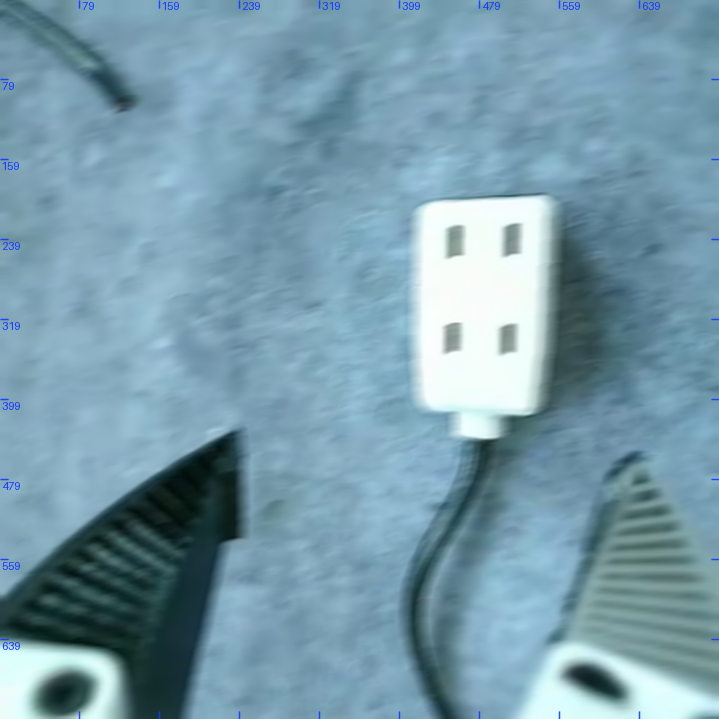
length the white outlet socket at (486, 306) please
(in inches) 1.8
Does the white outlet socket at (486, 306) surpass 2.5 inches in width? No.
